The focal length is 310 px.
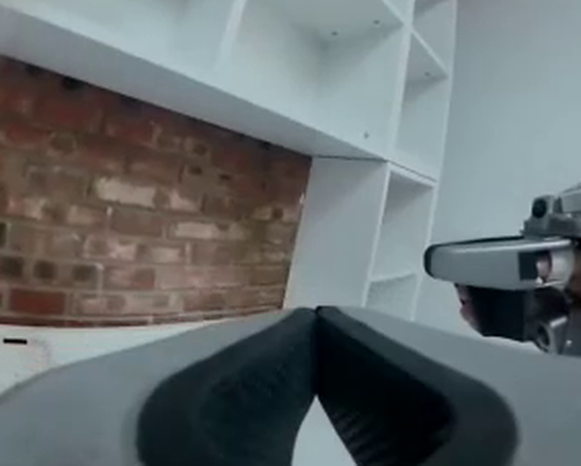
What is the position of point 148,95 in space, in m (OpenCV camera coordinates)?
(-0.230, -0.208, 0.439)

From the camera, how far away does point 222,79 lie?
33.4cm

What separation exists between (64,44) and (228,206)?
1.639 feet

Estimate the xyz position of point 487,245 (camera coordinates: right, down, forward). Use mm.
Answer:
(135, 13, 192)

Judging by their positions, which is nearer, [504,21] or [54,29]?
[54,29]

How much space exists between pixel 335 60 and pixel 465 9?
0.816m

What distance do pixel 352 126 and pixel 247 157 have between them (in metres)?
0.260

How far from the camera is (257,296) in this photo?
85.6 centimetres

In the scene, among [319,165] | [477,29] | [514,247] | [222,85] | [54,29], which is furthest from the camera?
[477,29]

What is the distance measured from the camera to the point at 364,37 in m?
0.629

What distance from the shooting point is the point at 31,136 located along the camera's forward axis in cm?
43.3

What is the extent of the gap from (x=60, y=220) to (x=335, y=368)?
588mm

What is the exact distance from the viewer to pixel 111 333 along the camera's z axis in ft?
1.790

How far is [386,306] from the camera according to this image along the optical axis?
2.868 feet

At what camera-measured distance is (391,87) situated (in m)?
0.584

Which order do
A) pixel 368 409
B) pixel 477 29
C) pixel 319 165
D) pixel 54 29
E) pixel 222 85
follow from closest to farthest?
pixel 368 409
pixel 54 29
pixel 222 85
pixel 319 165
pixel 477 29

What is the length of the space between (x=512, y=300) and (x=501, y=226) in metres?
0.873

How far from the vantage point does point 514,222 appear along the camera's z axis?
0.874 metres

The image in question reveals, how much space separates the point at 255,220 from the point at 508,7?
124.1 centimetres

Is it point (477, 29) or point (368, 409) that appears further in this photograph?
point (477, 29)

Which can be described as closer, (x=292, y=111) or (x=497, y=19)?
(x=292, y=111)

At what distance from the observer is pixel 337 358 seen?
0.105 m

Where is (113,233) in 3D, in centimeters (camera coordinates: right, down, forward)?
(-34.2, 1.0, 57.5)
